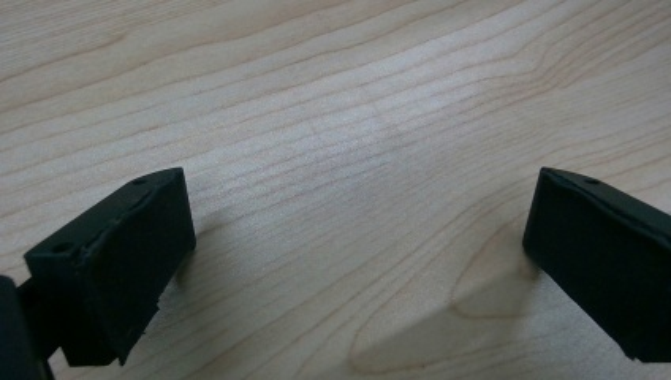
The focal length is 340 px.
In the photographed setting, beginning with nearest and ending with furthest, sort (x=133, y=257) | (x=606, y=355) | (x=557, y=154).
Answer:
1. (x=133, y=257)
2. (x=606, y=355)
3. (x=557, y=154)

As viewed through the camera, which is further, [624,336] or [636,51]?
[636,51]

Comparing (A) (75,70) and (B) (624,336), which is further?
(A) (75,70)

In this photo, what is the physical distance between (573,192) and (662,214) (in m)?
0.014

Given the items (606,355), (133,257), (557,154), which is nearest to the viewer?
(133,257)

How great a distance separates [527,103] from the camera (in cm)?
11.5

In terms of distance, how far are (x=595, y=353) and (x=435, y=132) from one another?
0.239ft

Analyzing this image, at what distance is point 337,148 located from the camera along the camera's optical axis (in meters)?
0.107

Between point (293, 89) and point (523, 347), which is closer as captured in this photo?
point (523, 347)

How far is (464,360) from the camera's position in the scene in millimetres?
85

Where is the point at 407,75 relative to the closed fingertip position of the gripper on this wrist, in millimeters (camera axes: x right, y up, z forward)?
(15, 46, 6)

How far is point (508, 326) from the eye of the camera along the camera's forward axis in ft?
0.288

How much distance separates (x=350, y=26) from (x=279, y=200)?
0.237 ft

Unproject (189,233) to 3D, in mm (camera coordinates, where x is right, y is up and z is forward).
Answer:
(-36, -11, 85)

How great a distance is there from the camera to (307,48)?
0.399ft

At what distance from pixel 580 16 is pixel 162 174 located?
15.8cm

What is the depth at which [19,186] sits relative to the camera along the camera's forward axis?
9.9 cm

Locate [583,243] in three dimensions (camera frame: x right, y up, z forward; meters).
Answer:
(0.053, -0.011, 0.072)

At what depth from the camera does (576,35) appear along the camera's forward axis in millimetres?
128

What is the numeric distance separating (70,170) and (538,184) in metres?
0.130

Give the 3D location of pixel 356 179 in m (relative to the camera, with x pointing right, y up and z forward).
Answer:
(0.007, 0.003, 0.103)

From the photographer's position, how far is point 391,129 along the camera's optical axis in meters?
0.110

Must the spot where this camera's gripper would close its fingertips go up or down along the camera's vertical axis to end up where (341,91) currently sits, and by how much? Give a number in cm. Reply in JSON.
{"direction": "up", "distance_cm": 4.0}

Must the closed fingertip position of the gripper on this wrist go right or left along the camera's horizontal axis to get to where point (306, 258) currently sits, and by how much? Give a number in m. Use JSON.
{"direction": "left", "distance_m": 0.018}

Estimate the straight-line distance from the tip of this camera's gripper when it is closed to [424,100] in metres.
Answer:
0.041

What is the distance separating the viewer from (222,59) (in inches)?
4.67

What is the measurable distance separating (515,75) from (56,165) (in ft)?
0.499
